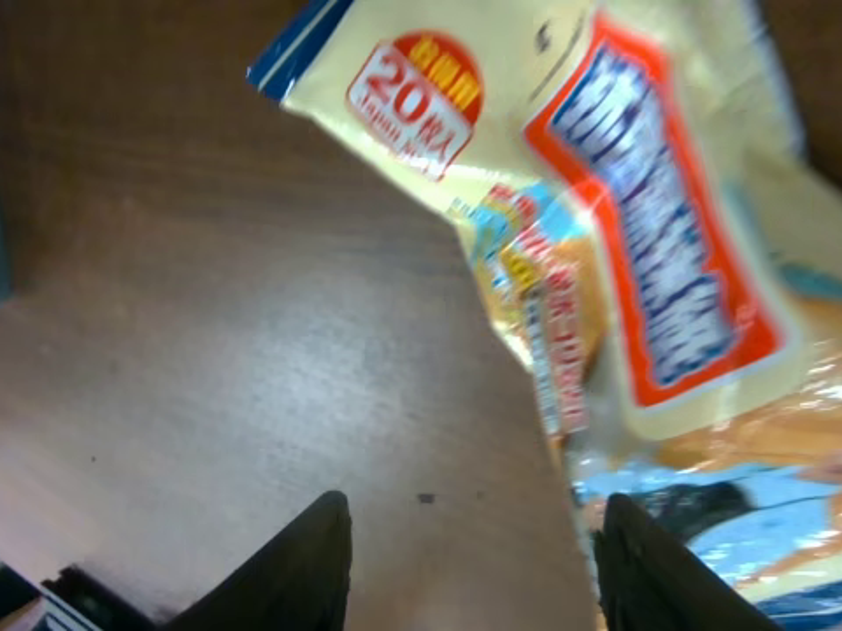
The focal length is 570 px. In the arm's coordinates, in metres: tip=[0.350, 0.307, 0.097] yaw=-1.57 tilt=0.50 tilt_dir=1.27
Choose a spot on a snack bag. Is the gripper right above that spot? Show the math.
Snack bag: at (786, 384)
Spot straight below the gripper: (624, 342)
Error right in the image ≈ 0.045 m
Error up in the image ≈ 0.017 m (measured in the arm's xy plane; from this camera angle, the point appears below the landing spot)
Image right, in the arm's axes = (cos(yaw), sin(yaw)) = (cos(-1.57), sin(-1.57)) = (0.001, -1.000)
Image up, in the arm's axes = (-sin(yaw), cos(yaw)) = (1.000, 0.001)
Move = error right × image right + error up × image up = 0.045 × (0.001, -1.000) + 0.017 × (1.000, 0.001) = (0.017, -0.045) m
Target = tip + move = (0.350, 0.307) + (0.017, -0.045) = (0.367, 0.262) m
Length of the move = √(0.017² + (-0.045)²) = 0.048 m
Lined up (within 0.02 m)? 0.048 ≥ 0.02, so no
